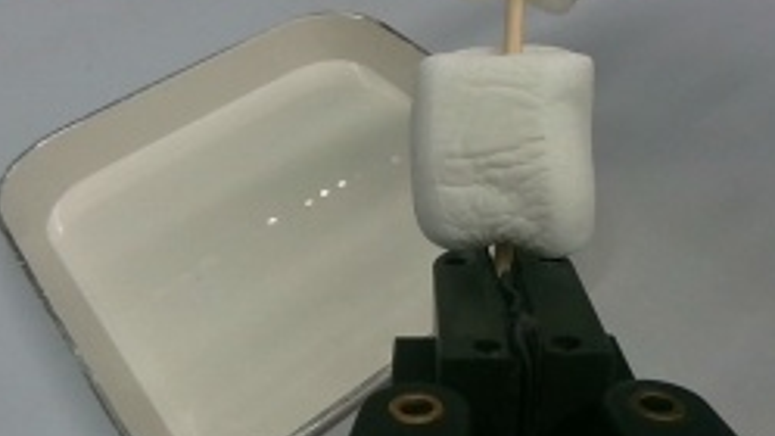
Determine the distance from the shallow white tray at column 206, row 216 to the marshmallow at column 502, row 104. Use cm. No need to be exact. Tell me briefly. 16 cm
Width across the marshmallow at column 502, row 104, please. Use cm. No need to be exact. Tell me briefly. I'd say 3 cm.
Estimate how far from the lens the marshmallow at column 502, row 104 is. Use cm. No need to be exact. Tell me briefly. It's about 10 cm away.
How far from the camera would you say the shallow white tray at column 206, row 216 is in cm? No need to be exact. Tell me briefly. About 23 cm.
